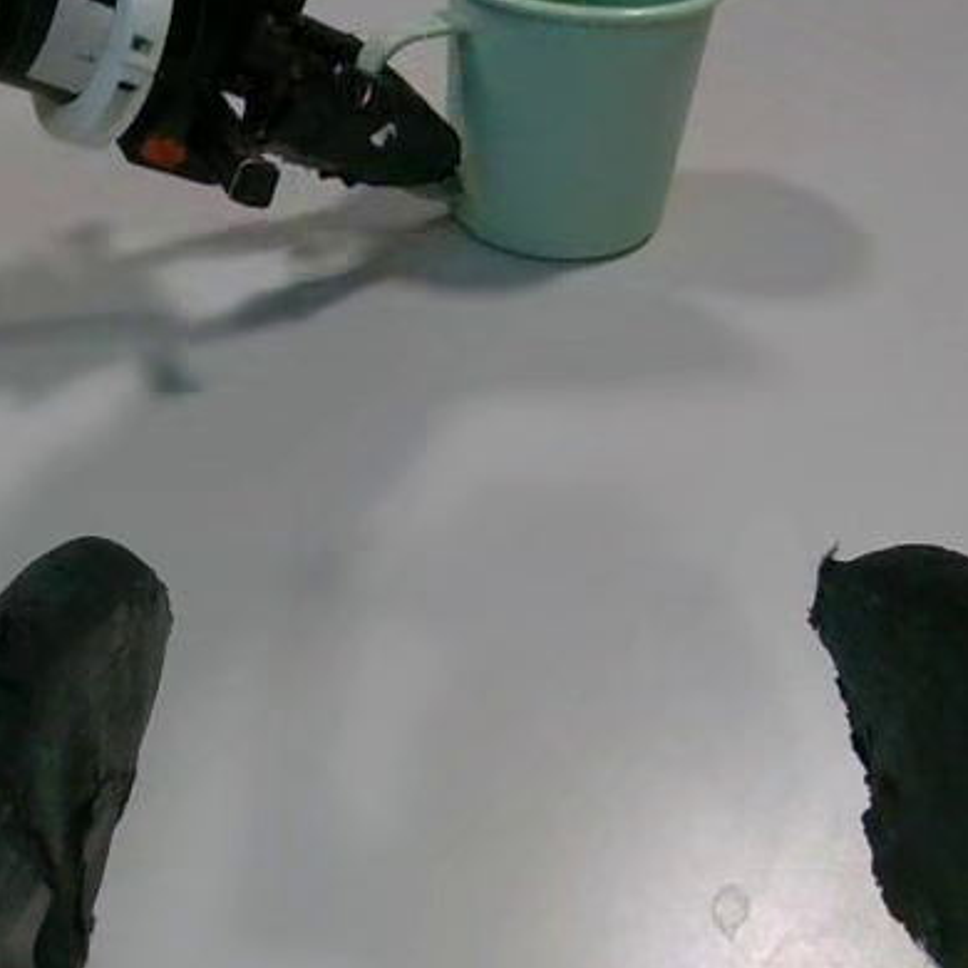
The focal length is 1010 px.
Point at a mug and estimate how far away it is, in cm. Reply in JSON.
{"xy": [572, 26], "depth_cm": 28.1}
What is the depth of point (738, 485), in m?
0.261
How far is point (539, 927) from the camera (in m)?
0.183
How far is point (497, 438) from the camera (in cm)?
27.3
